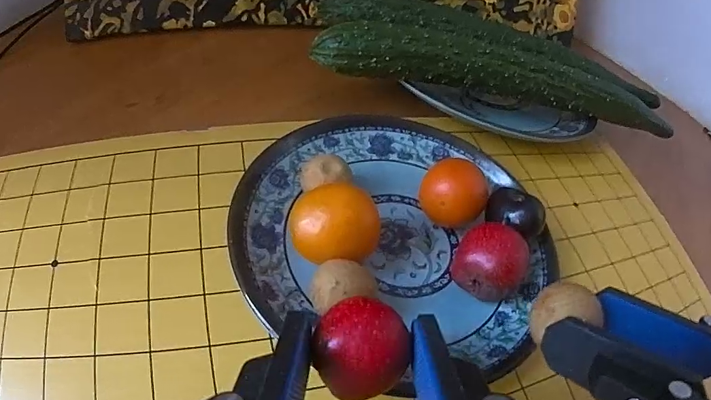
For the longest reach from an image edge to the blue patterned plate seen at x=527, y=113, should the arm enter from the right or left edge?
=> left
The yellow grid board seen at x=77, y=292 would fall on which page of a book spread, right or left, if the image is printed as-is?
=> left
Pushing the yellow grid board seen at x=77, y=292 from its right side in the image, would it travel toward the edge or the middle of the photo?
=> the edge
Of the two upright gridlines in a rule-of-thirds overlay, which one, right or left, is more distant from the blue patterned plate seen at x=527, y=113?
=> left
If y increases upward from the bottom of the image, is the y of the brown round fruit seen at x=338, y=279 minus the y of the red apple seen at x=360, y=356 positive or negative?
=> positive
